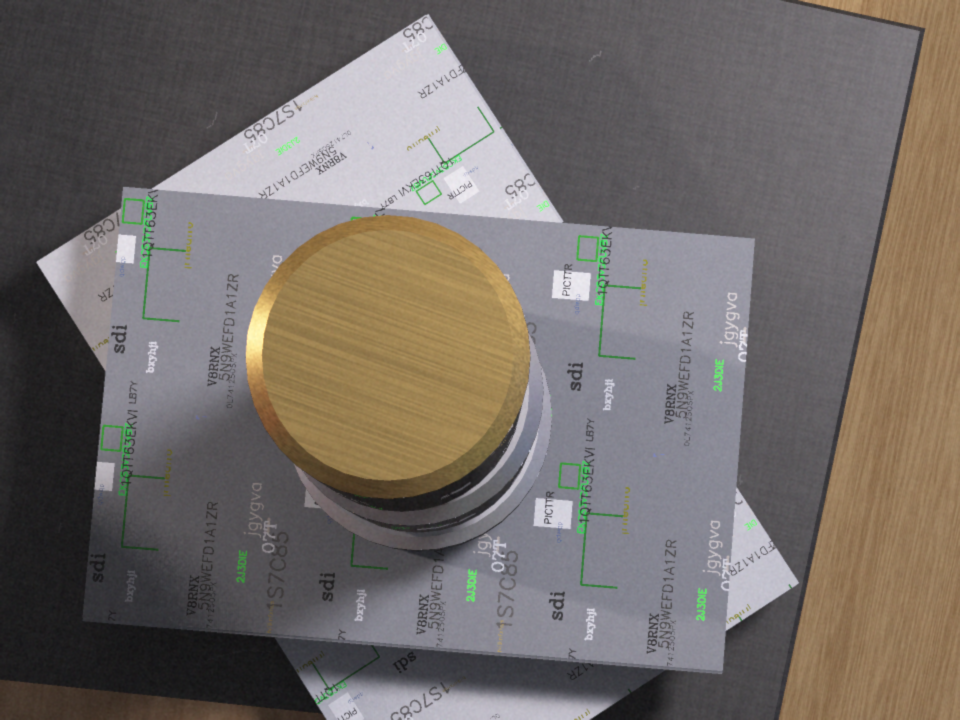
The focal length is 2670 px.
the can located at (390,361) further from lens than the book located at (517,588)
nope

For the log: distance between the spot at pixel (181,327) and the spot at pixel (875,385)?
about 32.3 in

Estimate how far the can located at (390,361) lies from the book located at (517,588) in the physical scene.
about 10.8 in

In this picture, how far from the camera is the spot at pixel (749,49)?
about 37.5 in

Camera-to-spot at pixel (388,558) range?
about 34.6 in

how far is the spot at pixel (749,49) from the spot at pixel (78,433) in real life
about 10.8 in

